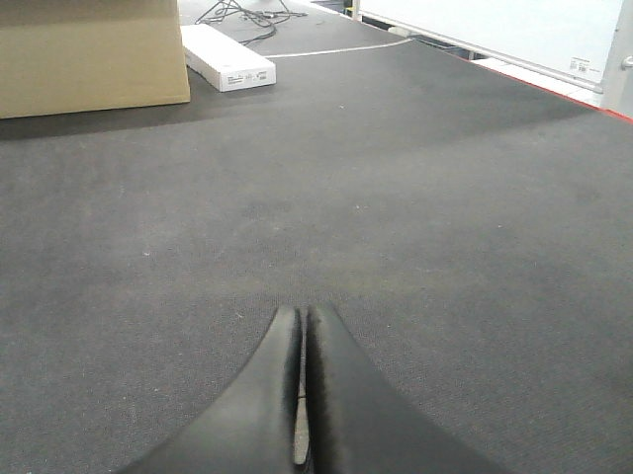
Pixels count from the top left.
[request] Which sits closer to the camera, point (x=129, y=76) or point (x=524, y=214), in this frame? Tell me briefly.
[reply] Looking at point (x=129, y=76) and point (x=524, y=214), the camera sits closer to point (x=524, y=214).
[request] Which sits closer to the camera, point (x=595, y=124) or point (x=559, y=61), in this frame? Tell me briefly.
[reply] Looking at point (x=595, y=124) and point (x=559, y=61), the camera sits closer to point (x=595, y=124).
[request] Which sits closer to the camera, point (x=217, y=453) or point (x=241, y=48), in this frame? Tell me briefly.
[reply] Looking at point (x=217, y=453) and point (x=241, y=48), the camera sits closer to point (x=217, y=453).
[request] Is the separation between point (x=185, y=162) and the camera under 40 cm?
[reply] nope
[request] Estimate the true distance between point (x=524, y=214) and point (x=129, y=76). Tell me briefly.
[reply] The real-world distance between point (x=524, y=214) and point (x=129, y=76) is approximately 78 cm.
[request] If you stretched a string from point (x=185, y=162) straight to point (x=241, y=48), how long would it be? Tell me briefly.
[reply] Point (x=185, y=162) and point (x=241, y=48) are 59 cm apart.
